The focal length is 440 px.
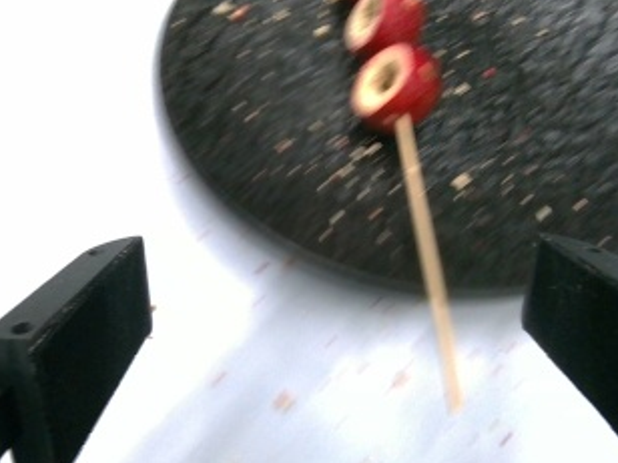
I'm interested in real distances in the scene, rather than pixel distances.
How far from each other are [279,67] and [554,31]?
0.411ft

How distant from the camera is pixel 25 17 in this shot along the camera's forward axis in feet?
0.669

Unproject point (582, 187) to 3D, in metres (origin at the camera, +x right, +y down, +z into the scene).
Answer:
(0.098, -0.016, 0.159)

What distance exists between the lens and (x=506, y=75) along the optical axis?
0.622ft

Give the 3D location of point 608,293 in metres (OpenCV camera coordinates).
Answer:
(0.050, 0.010, 0.074)

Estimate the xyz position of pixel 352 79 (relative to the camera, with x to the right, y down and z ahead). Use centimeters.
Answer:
(1.8, -6.5, 18.5)

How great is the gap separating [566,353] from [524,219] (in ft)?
0.253

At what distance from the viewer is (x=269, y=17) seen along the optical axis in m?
0.193

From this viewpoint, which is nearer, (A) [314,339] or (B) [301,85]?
(A) [314,339]

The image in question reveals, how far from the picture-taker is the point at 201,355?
0.464ft

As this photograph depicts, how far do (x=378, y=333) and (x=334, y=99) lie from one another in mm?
95

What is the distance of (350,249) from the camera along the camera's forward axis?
13.9 centimetres

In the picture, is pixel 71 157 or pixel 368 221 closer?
pixel 368 221

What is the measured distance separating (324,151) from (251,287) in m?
0.058

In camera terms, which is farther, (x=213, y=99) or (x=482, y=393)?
(x=213, y=99)

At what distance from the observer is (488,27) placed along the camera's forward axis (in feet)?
0.662

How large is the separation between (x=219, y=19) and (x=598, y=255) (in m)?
0.168

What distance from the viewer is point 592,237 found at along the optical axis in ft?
0.476

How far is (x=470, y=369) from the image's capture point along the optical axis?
14.5 centimetres

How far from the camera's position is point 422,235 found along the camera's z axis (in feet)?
0.480

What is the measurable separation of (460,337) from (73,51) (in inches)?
8.12
